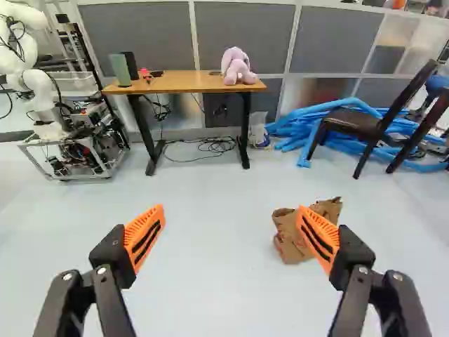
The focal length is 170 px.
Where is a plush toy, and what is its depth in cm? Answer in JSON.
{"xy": [236, 68], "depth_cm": 111.4}
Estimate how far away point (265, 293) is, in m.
0.844
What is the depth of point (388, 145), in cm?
169.5
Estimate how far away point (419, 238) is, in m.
1.059
